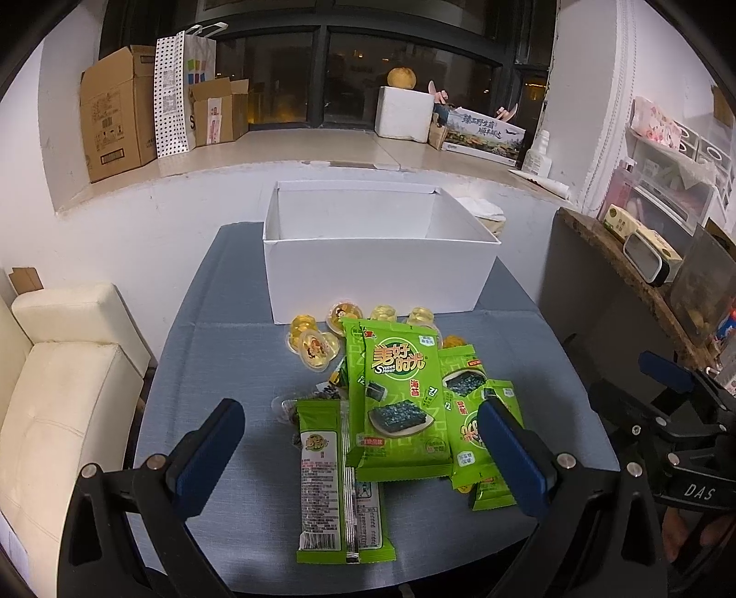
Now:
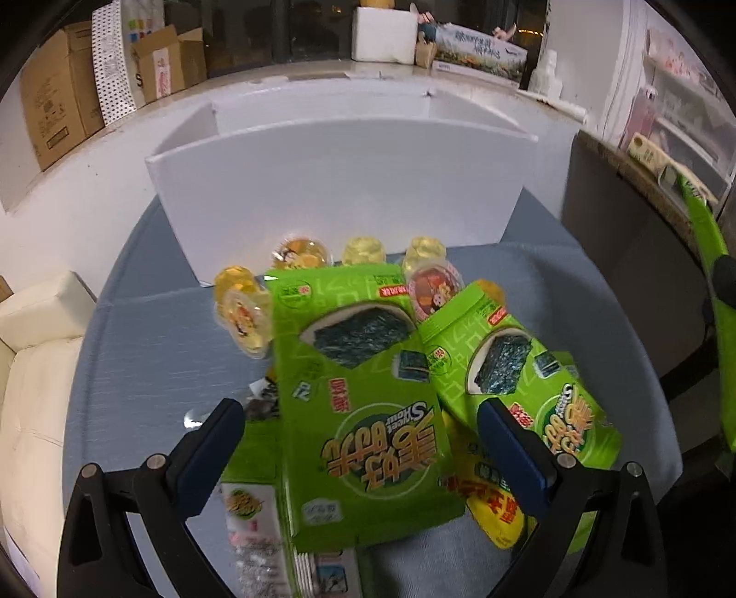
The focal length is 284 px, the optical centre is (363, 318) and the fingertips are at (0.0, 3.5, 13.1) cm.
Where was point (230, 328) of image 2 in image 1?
[300, 352]
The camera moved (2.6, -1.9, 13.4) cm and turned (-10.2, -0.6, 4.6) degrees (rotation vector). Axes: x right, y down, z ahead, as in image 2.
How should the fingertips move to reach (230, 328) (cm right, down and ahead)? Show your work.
Match in image 1: (300, 352)
Lens distortion: too large to triangulate
Depth ≈ 18.1 cm
Right of the camera ≈ -9.2 cm
Down from the camera ≈ 0.6 cm
From the fingertips = (right, down, depth) − fingertips = (-9.2, 0.6, 18.1) − (0.0, 3.5, 13.1) = (-9.2, -2.9, 5.0) cm
Between the fingers? no
